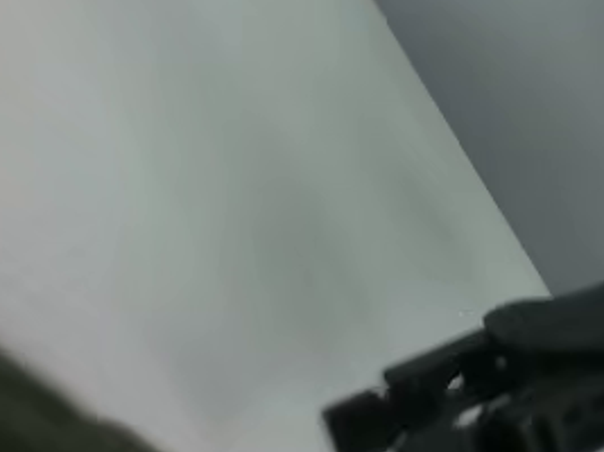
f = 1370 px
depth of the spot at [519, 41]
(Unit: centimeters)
69.2 cm
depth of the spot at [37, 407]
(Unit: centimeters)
36.9 cm
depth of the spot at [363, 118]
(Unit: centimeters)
61.8 cm
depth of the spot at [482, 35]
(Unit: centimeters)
69.8 cm
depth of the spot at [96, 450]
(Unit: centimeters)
37.6 cm
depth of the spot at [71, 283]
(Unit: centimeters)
42.3 cm
